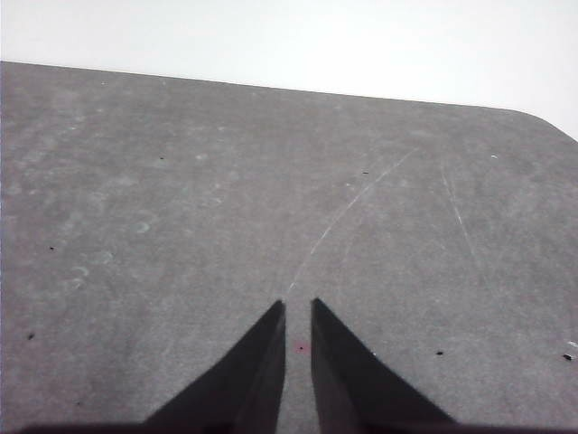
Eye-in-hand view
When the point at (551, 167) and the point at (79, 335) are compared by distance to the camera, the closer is the point at (79, 335).
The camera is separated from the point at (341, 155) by 50.1 cm.
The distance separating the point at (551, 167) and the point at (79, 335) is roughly 58.0 cm.
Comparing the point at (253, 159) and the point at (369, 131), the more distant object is the point at (369, 131).
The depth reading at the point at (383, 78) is 67.5 cm.
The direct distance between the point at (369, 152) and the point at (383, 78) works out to 22.0 cm.
